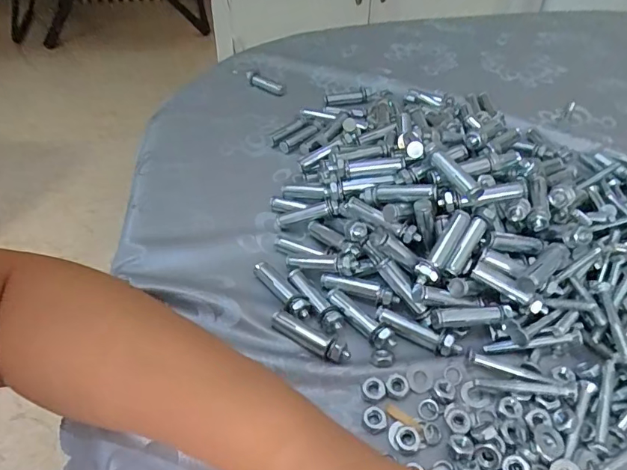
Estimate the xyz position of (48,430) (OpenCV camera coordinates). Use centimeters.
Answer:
(-56.2, 41.5, 98.5)

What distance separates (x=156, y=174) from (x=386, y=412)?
0.29 m

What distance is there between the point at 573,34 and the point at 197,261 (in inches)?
24.96

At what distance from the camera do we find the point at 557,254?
0.29 m

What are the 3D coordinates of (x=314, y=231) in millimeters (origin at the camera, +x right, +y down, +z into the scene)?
(1, -3, 359)

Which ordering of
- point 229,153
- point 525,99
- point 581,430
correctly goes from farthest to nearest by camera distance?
point 525,99 > point 229,153 > point 581,430

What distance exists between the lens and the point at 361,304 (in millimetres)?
313

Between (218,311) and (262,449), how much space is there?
13.8cm

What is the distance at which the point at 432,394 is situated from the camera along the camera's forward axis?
0.27m

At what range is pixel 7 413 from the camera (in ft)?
3.25

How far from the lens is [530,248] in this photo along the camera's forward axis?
1.036 ft

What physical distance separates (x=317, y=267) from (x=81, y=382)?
0.16m

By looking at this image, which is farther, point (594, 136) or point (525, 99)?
point (525, 99)

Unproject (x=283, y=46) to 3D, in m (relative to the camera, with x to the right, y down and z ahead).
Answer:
(-0.038, -0.240, 0.590)

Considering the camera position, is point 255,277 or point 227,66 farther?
point 227,66

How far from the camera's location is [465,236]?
30.2 centimetres

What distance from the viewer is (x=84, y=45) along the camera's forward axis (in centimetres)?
227.5

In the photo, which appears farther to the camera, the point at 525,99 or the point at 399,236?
the point at 525,99

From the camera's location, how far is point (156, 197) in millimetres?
399

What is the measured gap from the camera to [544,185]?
351mm

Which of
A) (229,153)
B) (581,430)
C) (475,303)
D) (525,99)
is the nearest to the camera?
(581,430)

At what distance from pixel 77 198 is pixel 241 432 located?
155.5 centimetres

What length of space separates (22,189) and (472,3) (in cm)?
153.3
